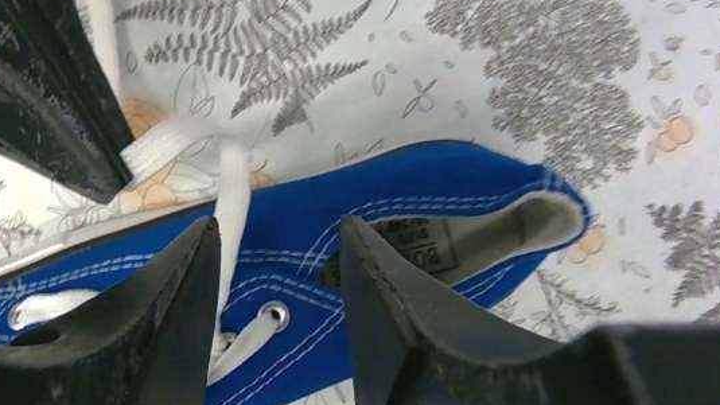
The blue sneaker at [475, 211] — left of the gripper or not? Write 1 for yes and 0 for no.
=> 0
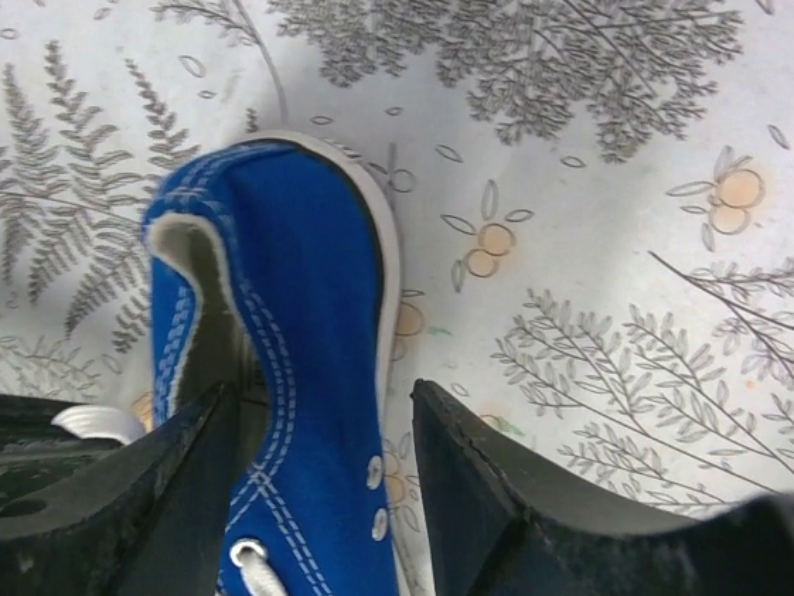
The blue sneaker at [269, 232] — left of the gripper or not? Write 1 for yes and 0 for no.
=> 1
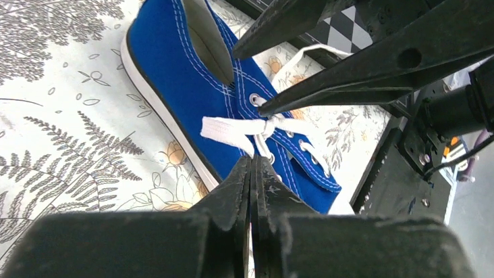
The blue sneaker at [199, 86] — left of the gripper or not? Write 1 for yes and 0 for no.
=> 1
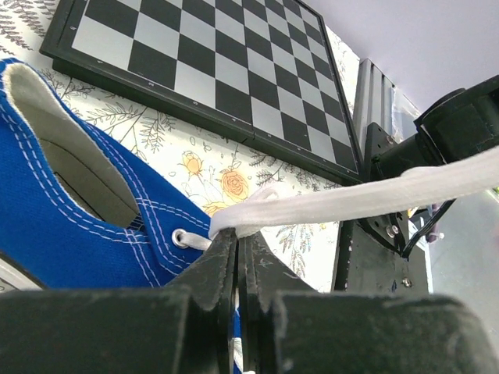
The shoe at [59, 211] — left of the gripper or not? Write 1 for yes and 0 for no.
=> 1
